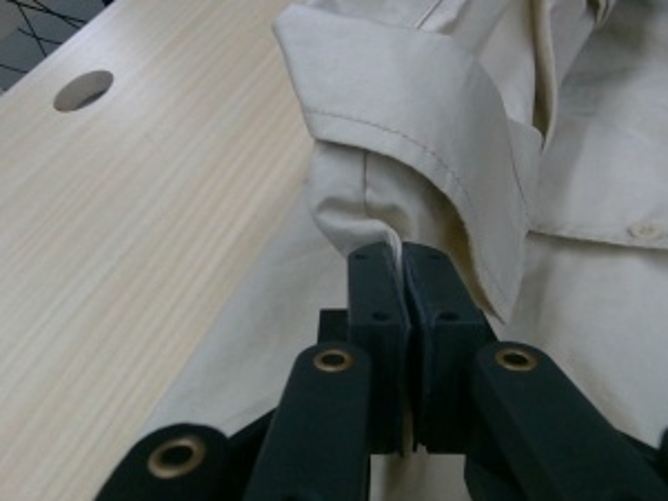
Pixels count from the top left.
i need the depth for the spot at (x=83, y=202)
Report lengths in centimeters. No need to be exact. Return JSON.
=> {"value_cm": 30}
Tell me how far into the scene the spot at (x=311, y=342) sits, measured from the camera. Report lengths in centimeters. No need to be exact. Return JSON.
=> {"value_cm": 20}
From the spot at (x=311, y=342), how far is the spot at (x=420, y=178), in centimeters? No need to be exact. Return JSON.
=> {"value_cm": 10}
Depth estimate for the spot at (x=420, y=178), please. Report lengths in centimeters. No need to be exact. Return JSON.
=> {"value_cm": 13}
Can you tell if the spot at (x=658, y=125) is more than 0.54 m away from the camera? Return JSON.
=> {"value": false}
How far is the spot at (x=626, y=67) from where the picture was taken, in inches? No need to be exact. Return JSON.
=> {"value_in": 10}
